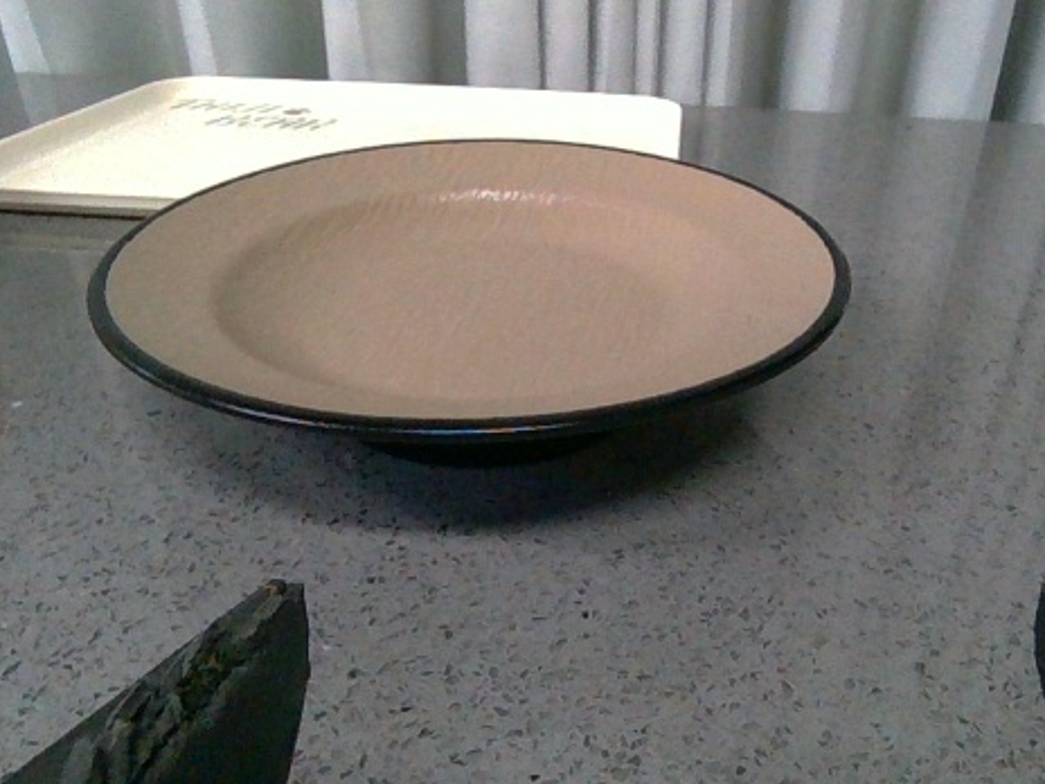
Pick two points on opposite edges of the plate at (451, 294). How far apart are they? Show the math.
Real size ≈ 20.5 cm
Edges: (88, 305), (847, 278)
Apparent size = √((847 − 88)² + (305 − 278)²) = 759 px
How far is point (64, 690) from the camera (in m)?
0.185
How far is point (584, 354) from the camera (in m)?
0.276
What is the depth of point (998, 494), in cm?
25.1
